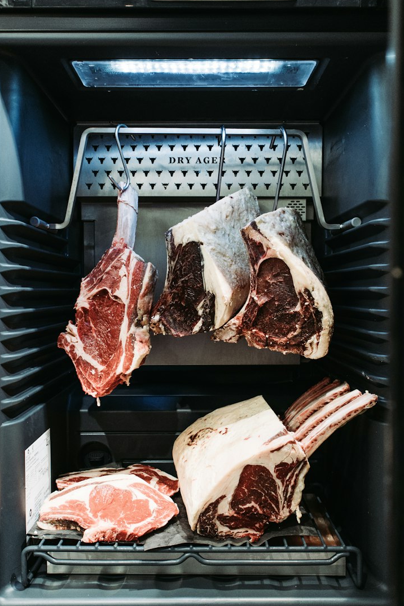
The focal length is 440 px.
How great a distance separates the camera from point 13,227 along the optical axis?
2.61 feet

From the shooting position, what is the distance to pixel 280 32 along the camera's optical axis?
0.74 m

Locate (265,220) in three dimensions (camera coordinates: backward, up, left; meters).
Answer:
(-0.87, 0.16, -0.13)

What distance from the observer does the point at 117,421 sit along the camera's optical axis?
1.07 m

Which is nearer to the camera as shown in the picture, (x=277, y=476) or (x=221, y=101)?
(x=277, y=476)

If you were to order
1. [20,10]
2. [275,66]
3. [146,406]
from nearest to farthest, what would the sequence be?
[20,10]
[275,66]
[146,406]

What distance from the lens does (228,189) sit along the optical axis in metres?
1.11

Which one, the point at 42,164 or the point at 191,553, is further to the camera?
the point at 42,164

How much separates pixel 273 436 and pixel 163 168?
0.69m

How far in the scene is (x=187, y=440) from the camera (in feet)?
3.12

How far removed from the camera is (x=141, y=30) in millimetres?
739

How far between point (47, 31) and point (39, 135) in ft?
0.75

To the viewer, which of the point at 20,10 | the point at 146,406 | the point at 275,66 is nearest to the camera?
the point at 20,10

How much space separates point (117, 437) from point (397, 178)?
948mm

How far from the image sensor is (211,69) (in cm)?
89

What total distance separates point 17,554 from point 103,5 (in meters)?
0.96

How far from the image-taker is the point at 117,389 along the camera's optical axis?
43.7 inches

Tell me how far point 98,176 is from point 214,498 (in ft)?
2.62

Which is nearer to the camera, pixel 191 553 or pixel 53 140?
pixel 191 553

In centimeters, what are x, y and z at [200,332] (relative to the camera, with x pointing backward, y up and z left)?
(-92, -6, 0)

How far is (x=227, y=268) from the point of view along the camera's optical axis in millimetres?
889

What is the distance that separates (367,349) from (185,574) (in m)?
0.54

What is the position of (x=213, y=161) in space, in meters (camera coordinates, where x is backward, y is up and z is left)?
(-1.10, 0.35, -0.03)
